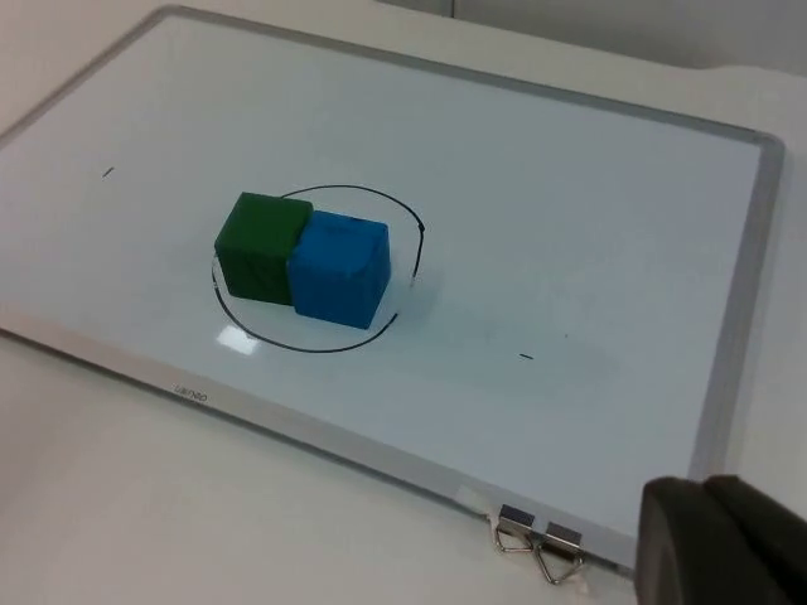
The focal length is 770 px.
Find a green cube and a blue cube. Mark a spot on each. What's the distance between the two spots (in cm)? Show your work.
Green cube: pixel (259, 236), depth ~ 47.8 cm
Blue cube: pixel (341, 267), depth ~ 45.7 cm
Gap across the image ~ 5.7 cm
Depth gap = 47.8 - 45.7 = 2.1 cm
Distance = sqrt(gap across the image**2 + depth gap**2) = sqrt(5.7**2 + 2.1**2) = 6.1 cm
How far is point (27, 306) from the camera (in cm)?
51.3
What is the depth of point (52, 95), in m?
0.67
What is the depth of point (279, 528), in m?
0.41
